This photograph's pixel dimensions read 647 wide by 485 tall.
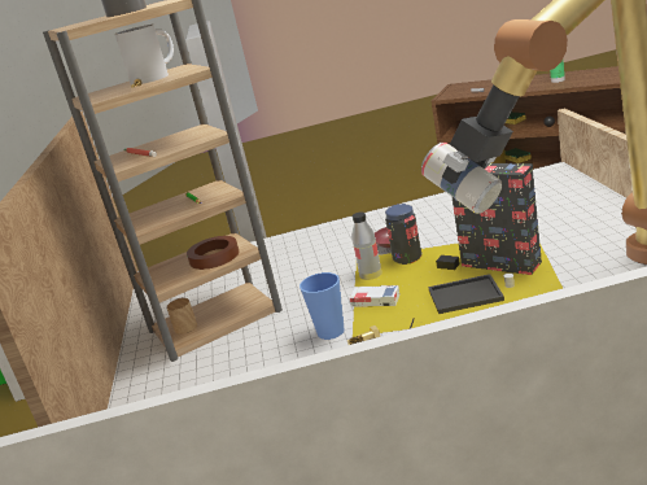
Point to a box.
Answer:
(502, 224)

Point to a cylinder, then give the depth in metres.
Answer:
(182, 315), 1.458 metres

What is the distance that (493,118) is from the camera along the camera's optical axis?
107.0 centimetres

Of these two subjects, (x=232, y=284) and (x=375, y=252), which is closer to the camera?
(x=375, y=252)

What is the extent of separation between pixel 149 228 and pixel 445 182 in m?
0.577

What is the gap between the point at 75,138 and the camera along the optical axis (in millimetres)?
1574

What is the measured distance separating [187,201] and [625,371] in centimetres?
88.9

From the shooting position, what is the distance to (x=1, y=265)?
982 mm

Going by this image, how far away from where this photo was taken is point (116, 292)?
1.591m

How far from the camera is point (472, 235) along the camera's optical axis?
58.01 inches

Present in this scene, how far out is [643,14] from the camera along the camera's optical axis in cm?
118.4

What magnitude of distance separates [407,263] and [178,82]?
65.6 centimetres

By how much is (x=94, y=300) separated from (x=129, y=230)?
0.660 feet

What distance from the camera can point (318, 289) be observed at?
4.566ft

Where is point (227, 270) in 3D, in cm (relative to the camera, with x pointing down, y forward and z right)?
(5.7, 142.9, -19.8)

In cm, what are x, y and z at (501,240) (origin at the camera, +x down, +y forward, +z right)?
(-0.4, 143.8, 36.4)

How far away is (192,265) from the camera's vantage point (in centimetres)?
144.8

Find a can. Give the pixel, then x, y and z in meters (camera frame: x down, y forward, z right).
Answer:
[468, 183], at (-0.094, 1.111, 0.231)

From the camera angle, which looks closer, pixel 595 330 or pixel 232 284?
pixel 595 330
